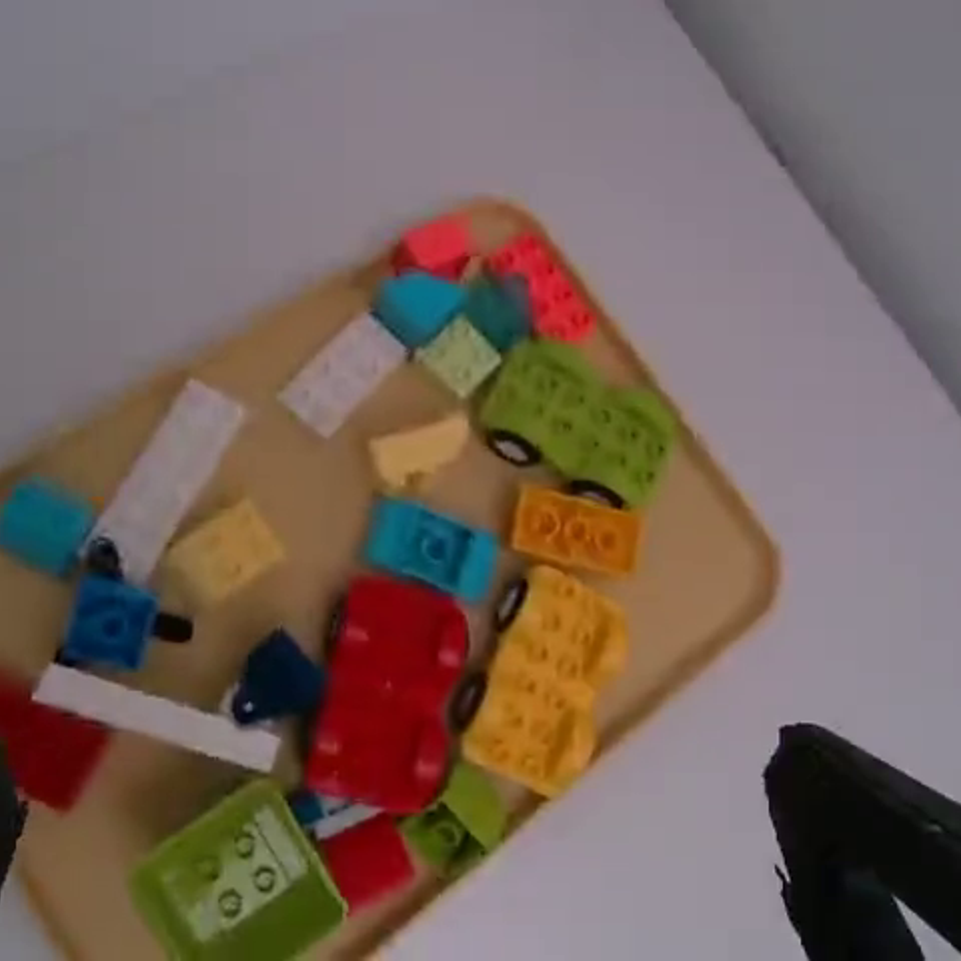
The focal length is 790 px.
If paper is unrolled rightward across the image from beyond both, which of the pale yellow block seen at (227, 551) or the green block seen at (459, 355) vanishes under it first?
the pale yellow block
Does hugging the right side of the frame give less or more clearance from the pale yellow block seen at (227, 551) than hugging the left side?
more
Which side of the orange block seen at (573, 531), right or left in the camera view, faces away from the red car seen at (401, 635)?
right
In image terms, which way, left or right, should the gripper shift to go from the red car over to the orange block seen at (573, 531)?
right
